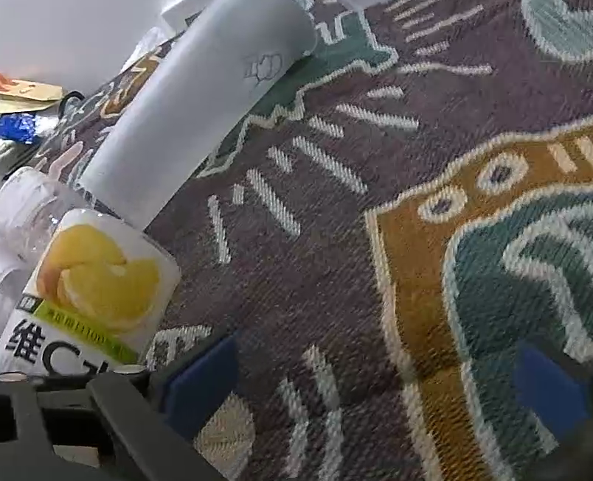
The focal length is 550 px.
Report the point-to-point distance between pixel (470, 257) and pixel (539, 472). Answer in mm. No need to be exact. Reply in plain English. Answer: ~142 mm
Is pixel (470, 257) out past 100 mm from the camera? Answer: yep
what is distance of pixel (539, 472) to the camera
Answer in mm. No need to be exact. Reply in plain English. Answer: Estimated at 60 mm.
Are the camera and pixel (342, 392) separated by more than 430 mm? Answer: nope
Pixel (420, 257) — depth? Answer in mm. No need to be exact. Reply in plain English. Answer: Estimated at 211 mm.
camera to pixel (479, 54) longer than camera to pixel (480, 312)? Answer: yep
